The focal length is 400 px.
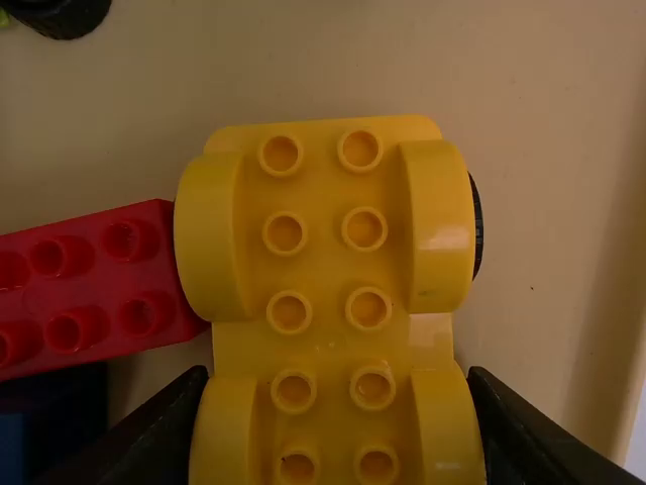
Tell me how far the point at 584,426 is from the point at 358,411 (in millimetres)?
61

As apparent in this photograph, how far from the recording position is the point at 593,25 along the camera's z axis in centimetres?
9.6

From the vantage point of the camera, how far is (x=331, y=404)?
7.9 centimetres

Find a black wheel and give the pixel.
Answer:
(477, 227)

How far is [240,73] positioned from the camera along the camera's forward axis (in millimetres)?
102

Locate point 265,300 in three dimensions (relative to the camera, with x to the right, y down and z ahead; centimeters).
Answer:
(-1.3, 1.1, 8.0)

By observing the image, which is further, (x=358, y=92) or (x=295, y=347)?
(x=358, y=92)

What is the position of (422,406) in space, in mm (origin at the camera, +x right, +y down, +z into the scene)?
(17, 30, 74)

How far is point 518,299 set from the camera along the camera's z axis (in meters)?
0.097

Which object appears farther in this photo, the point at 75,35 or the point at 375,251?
the point at 75,35

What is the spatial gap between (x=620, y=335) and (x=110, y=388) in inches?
5.15

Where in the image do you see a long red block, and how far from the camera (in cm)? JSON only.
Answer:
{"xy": [92, 284], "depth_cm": 8.4}

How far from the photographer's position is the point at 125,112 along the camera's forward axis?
0.104 metres

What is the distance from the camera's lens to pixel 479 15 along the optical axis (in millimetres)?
98

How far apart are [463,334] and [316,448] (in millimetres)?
45

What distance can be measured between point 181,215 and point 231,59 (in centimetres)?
5.3

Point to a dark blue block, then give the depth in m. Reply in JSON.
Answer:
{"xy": [56, 425], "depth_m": 0.082}

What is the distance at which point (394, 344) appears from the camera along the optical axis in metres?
0.079

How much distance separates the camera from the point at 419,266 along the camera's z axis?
0.233 feet
